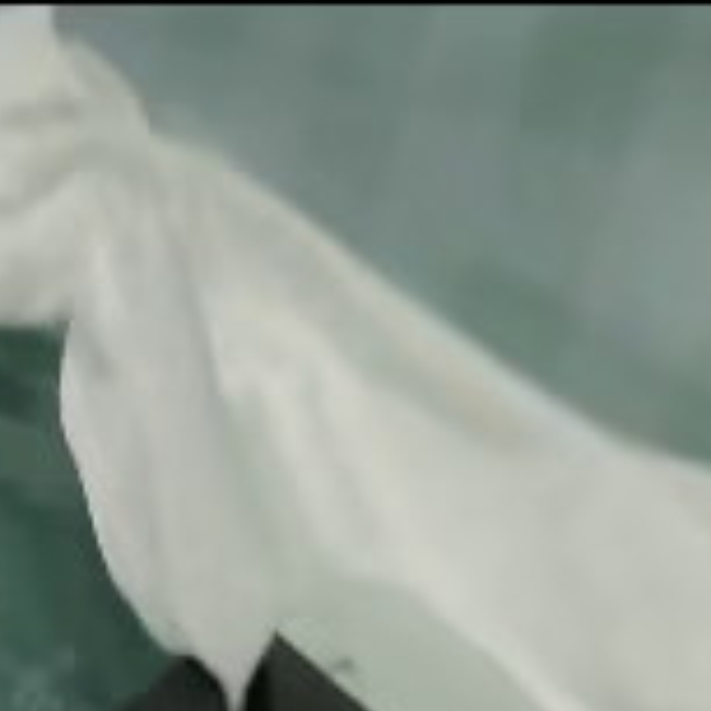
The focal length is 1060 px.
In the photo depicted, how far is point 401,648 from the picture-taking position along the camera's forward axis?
1.076 feet

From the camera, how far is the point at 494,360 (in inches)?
13.56

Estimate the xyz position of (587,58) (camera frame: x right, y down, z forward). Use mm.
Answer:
(68, -87, 336)

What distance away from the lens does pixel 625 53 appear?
0.331m

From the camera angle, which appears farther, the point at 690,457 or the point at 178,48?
the point at 178,48

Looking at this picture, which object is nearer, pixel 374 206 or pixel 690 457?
pixel 690 457

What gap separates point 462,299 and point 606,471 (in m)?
0.072

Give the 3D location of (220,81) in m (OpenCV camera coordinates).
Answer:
(-0.052, -0.104, 0.414)

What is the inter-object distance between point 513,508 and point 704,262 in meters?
0.089

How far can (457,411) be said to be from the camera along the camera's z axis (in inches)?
13.52

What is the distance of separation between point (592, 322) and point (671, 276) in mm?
25

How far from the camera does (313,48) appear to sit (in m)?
0.394

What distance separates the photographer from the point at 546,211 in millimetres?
342

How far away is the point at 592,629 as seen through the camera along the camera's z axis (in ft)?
1.037

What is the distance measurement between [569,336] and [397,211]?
0.074 metres

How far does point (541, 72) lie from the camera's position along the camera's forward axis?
34.3cm

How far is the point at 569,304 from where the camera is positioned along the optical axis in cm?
33.7

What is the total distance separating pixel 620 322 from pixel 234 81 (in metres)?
0.175

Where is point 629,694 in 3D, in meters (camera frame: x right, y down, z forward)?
(0.078, 0.097, 0.309)

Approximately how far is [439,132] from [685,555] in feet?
0.504
